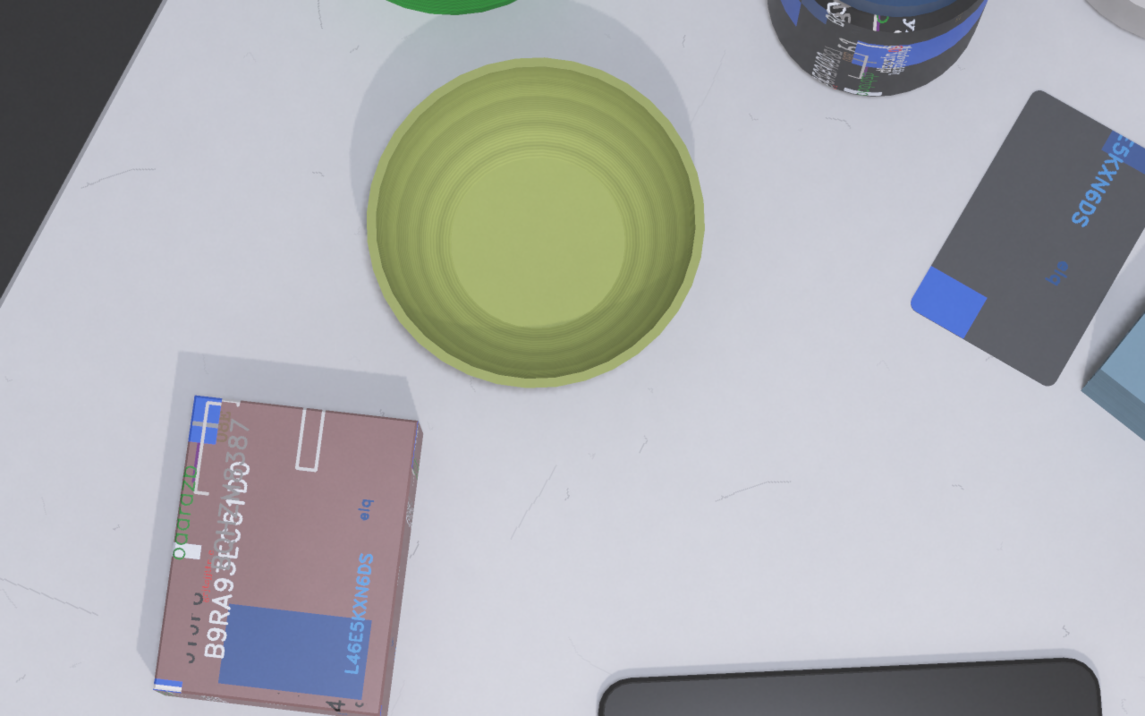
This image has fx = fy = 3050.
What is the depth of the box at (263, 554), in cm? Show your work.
True size ≈ 7.3 cm
Edges: (174, 543), (406, 572)
Apparent size = √((406 − 174)² + (572 − 543)²) = 234 px
Distance = focal length × true size / apparent size = 3050 × 7.3 / 234 = 95.1 cm
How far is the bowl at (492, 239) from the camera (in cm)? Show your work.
True size ≈ 10.7 cm
Edges: (379, 285), (691, 160)
Apparent size = √((691 − 379)² + (285 − 160)²) = 336 px
Distance = focal length × true size / apparent size = 3050 × 10.7 / 336 = 97.1 cm
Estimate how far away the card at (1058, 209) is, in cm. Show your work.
True size ≈ 8.5 cm
Edges: (979, 347), (1106, 127)
Apparent size = √((1106 − 979)² + (347 − 127)²) = 254 px
Distance = focal length × true size / apparent size = 3050 × 8.5 / 254 = 102.1 cm
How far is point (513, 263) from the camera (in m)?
0.999
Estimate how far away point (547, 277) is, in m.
0.998
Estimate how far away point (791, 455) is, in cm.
99.1
